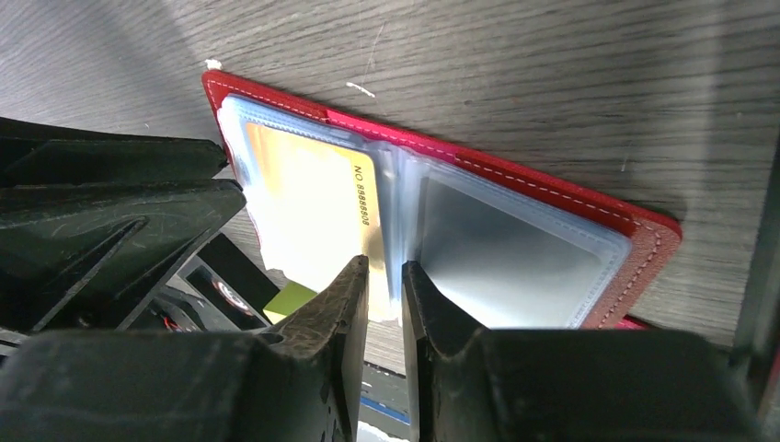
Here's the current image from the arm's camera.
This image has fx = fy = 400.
### Would it be wrong to say the gripper is to the left of the wallet in the wrist camera image?
no

### If only the wallet can be moved, which way, left or right, should it go in the camera image to line up with the gripper?
left

